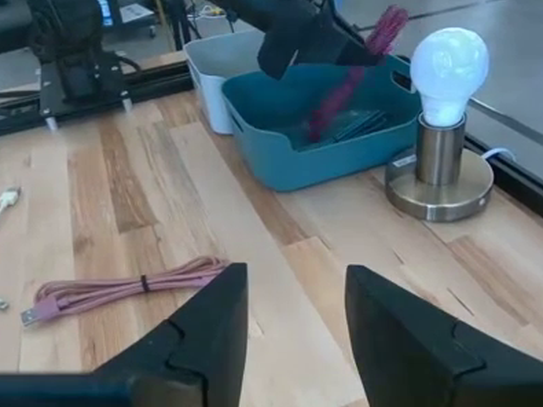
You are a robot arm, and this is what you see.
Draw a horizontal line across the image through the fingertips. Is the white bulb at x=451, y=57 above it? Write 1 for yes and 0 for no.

1

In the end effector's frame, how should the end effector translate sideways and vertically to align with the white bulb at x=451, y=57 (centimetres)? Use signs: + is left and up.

-13.7, 4.2

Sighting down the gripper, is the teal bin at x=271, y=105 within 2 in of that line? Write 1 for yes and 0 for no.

1

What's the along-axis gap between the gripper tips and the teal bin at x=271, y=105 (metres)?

0.440

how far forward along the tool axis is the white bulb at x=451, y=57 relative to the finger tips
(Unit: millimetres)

260

